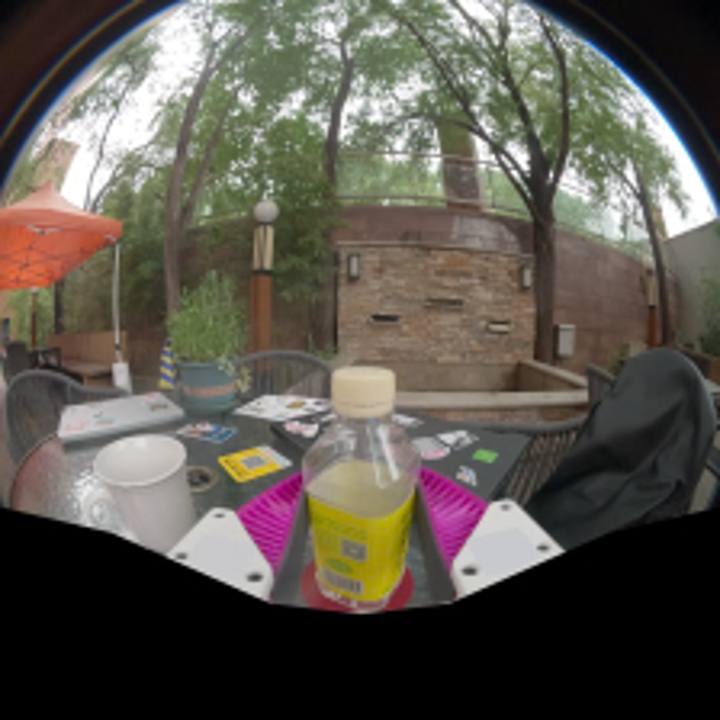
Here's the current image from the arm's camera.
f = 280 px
Prompt: Estimate how far the potted plant at <207, 335> lies from the white cup at <143, 486> in the physical scene. No need to be exact.
Response: Approximately 462 millimeters.

Prompt: Estimate how far point <181, 458> lies from point <168, 445> in the physical scene. No need to be exact.
Response: Approximately 36 millimeters.

Prompt: Estimate how far point <181, 368> lies from the yellow card at <255, 464> in the physical scene. No need to be exact.
Response: Approximately 334 millimeters.

Prompt: Estimate how far point <168, 512> lies from point <416, 422> in the physical scene. No need to be exact.
Response: Approximately 399 millimeters.

Prompt: Estimate how far point <207, 374> lies from point <454, 467> in the physical scene. No need to be exact.
Response: Approximately 507 millimeters.

Prompt: I'd like the distance from the camera to the potted plant at <207, 335>. No need to be exact.
Response: It's 540 millimeters away.

Prompt: How much farther than the yellow card at <255, 464> is point <181, 368> from the camera? No need to be exact.
Response: Around 177 millimeters deeper.

